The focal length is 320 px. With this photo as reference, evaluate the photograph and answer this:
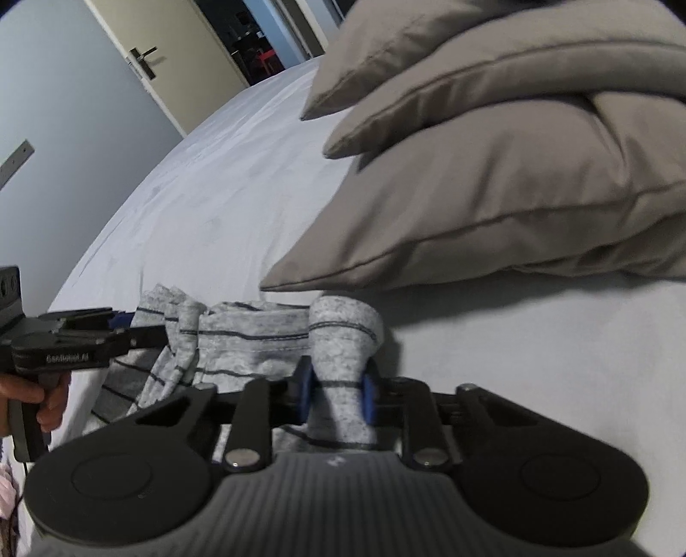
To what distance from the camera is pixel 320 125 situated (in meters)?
0.404

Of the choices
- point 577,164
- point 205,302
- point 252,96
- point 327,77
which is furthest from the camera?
point 252,96

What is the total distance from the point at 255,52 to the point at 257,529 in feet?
13.112

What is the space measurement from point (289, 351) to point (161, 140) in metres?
2.000

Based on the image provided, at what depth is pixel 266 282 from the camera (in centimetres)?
16.5

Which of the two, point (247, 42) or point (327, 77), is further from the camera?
point (247, 42)

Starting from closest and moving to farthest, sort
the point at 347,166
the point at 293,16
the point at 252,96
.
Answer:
the point at 347,166 < the point at 252,96 < the point at 293,16

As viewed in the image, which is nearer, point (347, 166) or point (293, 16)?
point (347, 166)

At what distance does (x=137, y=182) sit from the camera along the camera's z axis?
4.913 ft

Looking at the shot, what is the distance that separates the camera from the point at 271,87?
2.779 ft

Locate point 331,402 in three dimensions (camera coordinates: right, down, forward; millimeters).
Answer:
(-3, 42, 111)

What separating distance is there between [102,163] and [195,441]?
1.886 meters

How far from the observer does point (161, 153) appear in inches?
62.61

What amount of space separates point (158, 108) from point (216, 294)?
194.5 centimetres

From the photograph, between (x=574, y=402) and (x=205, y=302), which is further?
(x=205, y=302)

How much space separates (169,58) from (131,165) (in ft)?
2.519

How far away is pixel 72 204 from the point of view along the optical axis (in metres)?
1.172

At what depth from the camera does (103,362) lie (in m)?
0.181

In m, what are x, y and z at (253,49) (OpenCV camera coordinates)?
(-0.982, -2.700, 2.793)

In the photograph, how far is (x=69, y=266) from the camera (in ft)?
3.928

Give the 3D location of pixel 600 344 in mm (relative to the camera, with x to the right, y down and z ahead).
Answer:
(127, 28, 116)

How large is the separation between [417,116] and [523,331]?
11.9 cm

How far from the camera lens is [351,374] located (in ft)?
0.376
